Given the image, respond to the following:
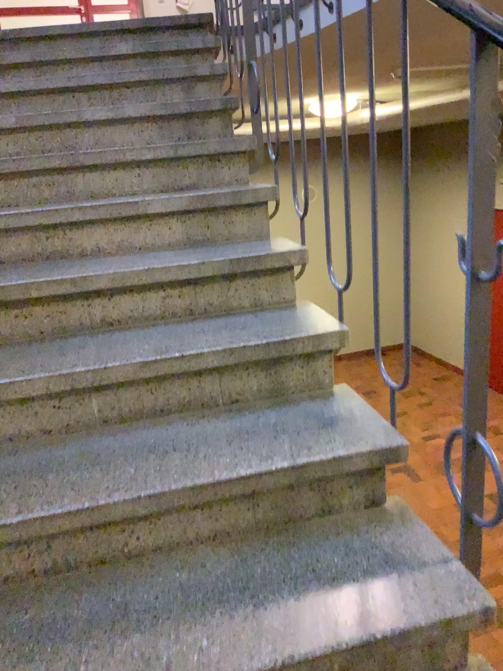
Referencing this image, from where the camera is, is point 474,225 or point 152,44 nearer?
point 474,225

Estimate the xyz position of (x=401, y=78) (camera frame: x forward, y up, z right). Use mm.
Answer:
(1328, 592, 357)

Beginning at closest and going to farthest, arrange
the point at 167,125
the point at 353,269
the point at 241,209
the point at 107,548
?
the point at 107,548 → the point at 353,269 → the point at 241,209 → the point at 167,125

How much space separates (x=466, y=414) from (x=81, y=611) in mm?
780

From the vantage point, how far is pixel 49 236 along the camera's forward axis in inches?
71.6

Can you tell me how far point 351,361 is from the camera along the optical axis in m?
1.52

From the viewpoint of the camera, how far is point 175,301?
162cm

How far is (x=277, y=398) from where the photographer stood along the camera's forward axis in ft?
4.70

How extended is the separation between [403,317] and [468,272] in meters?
0.33

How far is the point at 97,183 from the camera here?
2.08 m

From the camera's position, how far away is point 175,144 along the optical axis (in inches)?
84.6

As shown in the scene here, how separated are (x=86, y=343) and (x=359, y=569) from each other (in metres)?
0.88

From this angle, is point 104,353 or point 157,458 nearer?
point 157,458

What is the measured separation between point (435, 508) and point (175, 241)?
1.15 meters

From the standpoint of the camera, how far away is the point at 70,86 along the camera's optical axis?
2.51 metres

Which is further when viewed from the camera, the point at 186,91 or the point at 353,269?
the point at 186,91

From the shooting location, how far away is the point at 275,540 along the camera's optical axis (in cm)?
116

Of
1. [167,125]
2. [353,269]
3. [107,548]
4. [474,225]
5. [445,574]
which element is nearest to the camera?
[474,225]

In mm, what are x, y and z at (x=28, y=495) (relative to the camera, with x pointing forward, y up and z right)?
(1100, -329, -435)

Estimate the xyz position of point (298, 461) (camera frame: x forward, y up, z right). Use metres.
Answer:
(1.14, -0.27, 0.10)

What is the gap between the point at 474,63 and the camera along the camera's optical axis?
83 cm

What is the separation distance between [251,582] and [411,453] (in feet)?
1.46

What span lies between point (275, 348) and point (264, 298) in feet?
1.09
